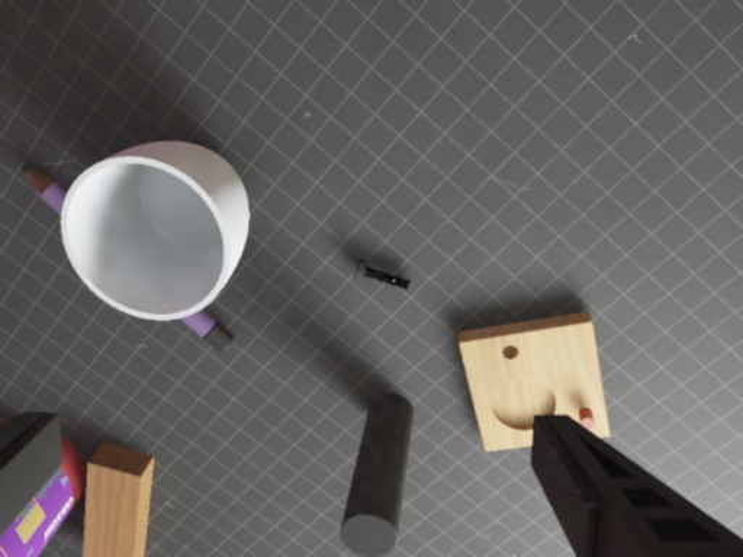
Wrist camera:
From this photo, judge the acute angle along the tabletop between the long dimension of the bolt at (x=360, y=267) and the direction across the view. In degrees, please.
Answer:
roughly 16 degrees
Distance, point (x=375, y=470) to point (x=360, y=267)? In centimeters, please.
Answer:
roughly 8.6 centimetres
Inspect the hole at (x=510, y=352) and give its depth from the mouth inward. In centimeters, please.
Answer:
roughly 0.5 centimetres
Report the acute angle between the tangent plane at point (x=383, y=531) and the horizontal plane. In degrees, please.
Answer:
roughly 1 degree
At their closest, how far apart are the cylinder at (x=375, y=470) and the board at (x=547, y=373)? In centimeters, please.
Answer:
roughly 3.0 centimetres
